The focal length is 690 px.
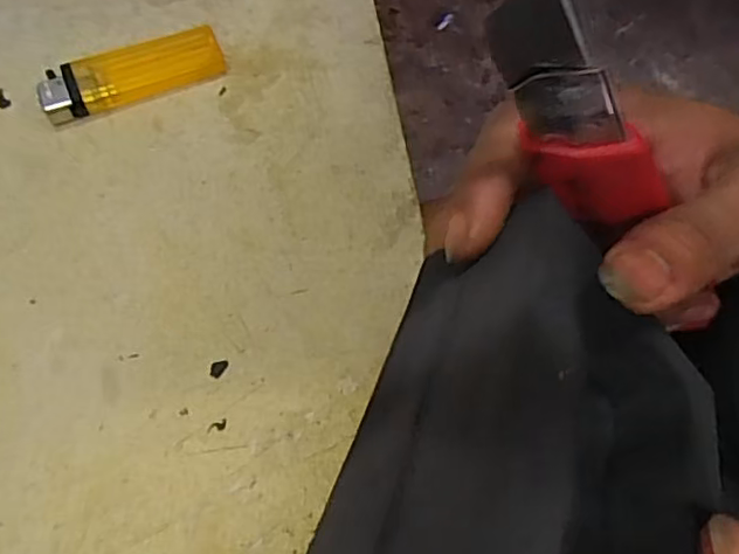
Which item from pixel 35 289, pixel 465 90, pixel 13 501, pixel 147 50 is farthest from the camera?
pixel 465 90

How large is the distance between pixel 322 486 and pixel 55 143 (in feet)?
0.614

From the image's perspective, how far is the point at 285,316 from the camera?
0.916 feet

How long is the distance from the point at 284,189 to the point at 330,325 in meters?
0.064

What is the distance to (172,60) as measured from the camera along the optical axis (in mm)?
313

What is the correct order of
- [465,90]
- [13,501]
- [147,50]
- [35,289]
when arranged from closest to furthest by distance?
1. [13,501]
2. [35,289]
3. [147,50]
4. [465,90]

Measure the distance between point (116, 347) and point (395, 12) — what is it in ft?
3.606

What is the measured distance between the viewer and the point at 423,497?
4.53 inches

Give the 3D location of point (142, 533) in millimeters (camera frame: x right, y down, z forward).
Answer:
(-81, 92, 248)

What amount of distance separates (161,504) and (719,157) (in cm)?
21.7

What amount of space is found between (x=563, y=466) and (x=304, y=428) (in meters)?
0.157

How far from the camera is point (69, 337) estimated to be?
272 mm

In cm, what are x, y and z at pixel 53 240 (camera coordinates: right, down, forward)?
(-13.0, -1.5, 28.6)

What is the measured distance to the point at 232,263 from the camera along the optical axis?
11.25 inches

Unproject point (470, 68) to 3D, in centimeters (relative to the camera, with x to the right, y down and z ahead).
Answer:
(17.4, -35.9, 119.1)

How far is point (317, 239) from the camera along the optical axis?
0.291 metres

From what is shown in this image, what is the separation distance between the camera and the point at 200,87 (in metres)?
0.315

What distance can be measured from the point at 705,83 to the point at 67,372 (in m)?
1.201

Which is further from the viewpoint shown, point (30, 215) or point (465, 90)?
point (465, 90)

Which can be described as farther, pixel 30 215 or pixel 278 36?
pixel 278 36

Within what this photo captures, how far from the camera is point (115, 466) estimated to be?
0.255 m

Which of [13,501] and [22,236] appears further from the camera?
[22,236]

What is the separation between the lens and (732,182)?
7.01 inches
